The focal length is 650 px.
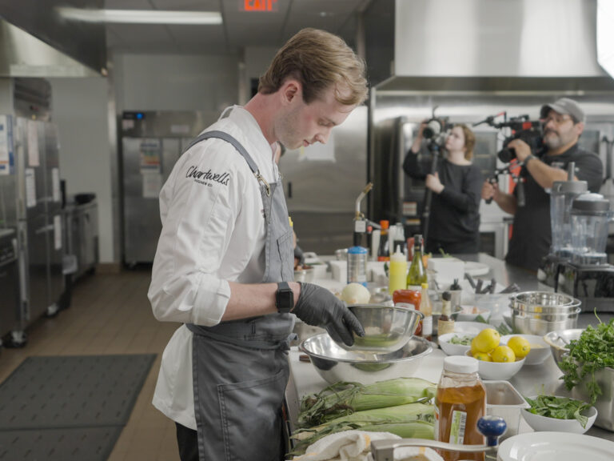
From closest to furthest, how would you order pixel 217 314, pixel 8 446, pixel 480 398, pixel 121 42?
pixel 480 398
pixel 217 314
pixel 8 446
pixel 121 42

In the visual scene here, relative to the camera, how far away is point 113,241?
8658 mm

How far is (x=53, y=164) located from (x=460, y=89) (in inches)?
156

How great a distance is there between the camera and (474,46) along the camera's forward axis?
208 inches

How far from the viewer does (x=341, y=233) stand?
745cm

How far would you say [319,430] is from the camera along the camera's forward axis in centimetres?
135

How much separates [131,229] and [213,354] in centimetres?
736

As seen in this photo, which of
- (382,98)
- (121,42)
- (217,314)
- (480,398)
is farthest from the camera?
(121,42)

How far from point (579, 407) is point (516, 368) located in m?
0.30

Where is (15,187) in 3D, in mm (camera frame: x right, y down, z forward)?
(-2246, -330, 5065)

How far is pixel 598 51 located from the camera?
17.3 ft

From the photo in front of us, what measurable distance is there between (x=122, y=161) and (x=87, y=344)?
153 inches

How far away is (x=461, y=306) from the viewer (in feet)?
7.69

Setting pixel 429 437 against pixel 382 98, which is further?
pixel 382 98

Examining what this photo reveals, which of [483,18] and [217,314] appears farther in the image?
[483,18]

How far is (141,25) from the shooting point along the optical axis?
23.9 ft

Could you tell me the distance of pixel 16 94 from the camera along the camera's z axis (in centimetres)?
500

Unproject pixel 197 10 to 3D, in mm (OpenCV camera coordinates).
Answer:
(-1081, -2175, 6495)

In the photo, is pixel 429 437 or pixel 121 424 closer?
pixel 429 437

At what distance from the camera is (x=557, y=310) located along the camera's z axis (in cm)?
198

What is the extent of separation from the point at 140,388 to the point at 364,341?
2942 millimetres

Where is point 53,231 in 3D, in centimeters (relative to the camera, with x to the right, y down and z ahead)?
(-227, 1, 590)

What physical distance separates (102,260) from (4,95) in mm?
4020
